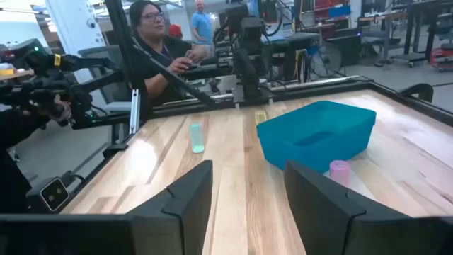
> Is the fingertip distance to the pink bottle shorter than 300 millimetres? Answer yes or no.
Yes.
